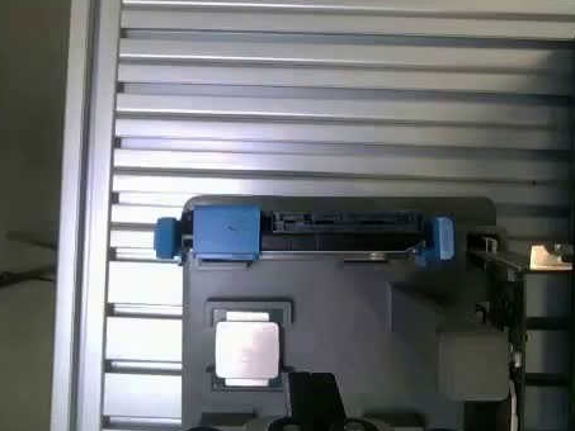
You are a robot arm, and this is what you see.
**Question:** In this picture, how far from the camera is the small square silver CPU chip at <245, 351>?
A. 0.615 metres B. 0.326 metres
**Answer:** B

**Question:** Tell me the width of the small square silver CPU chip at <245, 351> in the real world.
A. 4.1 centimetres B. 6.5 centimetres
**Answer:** A

